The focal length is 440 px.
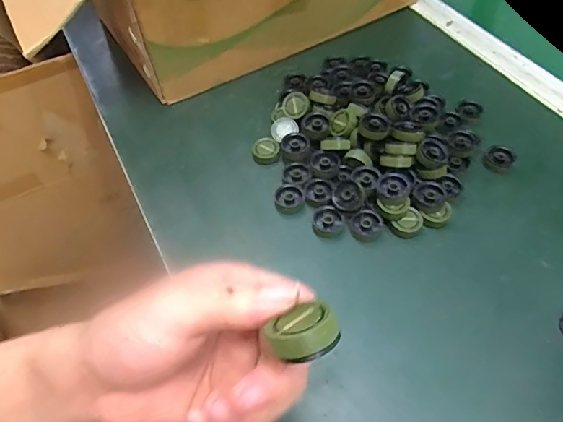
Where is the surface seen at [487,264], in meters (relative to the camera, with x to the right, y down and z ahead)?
(0.161, 0.041, 0.344)

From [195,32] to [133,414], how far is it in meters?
0.340

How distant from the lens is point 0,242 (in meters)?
0.840

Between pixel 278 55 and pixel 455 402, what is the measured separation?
38.0 centimetres

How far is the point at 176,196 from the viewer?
0.389 metres

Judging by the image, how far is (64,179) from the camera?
0.834 meters

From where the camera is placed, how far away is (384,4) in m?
0.526

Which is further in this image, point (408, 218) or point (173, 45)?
point (173, 45)

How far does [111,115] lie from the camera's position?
0.469 meters

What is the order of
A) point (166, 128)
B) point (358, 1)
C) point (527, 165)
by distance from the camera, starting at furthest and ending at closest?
point (358, 1) > point (166, 128) > point (527, 165)

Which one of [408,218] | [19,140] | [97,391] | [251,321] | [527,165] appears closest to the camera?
[251,321]

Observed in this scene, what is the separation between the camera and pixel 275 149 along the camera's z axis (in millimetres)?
410

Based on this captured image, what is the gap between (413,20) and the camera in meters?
0.546

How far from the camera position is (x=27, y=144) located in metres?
0.751

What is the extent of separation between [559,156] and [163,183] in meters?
0.362

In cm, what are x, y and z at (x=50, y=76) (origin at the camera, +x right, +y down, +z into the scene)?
(-36.2, -21.1, 69.0)

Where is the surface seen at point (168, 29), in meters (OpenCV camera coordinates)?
(-0.103, -0.165, 0.402)

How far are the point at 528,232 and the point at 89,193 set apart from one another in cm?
77.9

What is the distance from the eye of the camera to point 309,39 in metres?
0.498

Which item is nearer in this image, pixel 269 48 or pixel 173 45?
pixel 173 45

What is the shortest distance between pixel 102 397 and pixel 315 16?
0.420 meters

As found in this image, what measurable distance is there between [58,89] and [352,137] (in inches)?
21.67

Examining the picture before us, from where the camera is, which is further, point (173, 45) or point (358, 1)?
point (358, 1)
